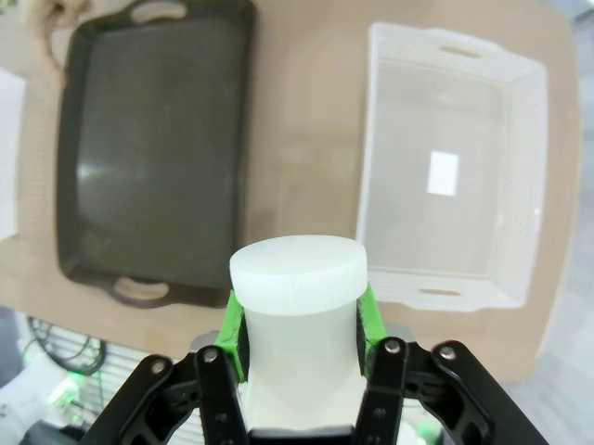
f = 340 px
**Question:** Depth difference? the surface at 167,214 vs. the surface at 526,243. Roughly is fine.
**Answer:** around 9 centimeters

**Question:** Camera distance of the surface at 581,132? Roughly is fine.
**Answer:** around 36 centimeters

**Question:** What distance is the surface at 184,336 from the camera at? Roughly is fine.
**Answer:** around 45 centimeters

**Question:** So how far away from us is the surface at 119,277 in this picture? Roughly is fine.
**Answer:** around 43 centimeters

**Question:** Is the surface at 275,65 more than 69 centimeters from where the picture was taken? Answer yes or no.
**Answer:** no

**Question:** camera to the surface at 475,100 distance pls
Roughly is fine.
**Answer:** around 36 centimeters

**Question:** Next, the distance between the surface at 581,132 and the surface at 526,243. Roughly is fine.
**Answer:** around 23 centimeters

